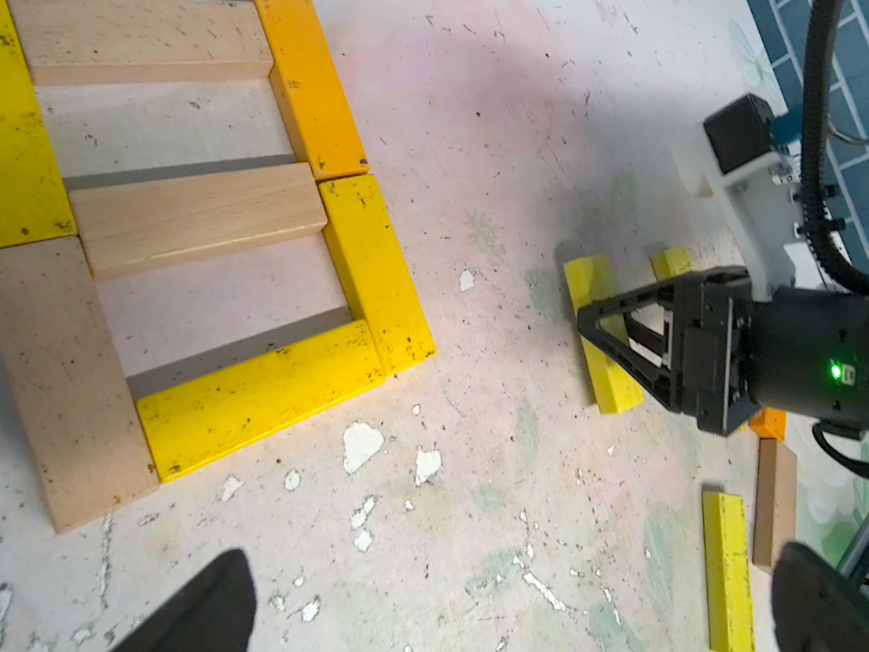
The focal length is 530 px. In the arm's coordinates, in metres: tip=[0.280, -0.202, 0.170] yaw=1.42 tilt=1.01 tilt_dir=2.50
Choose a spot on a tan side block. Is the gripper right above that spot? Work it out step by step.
Tan side block: at (55, 352)
Where the gripper would land: (275, 514)
Error right in the picture ≈ -0.081 m
Error up in the picture ≈ 0.049 m
Picture right, in the arm's axes = (cos(yaw), sin(yaw)) = (cos(1.42), sin(1.42)) = (0.150, 0.989)
Picture up, in the arm's axes = (-sin(yaw), cos(yaw)) = (-0.989, 0.150)
Move = error right × picture right + error up × picture up = -0.081 × (0.150, 0.989) + 0.049 × (-0.989, 0.150) = (-0.061, -0.073) m
Goal = tip + move = (0.280, -0.202) + (-0.061, -0.073) = (0.219, -0.275) m
Length of the move = √((-0.061)² + (-0.073)²) = 0.095 m
Lined up (within 0.02 m)? 0.095 ≥ 0.02, so no
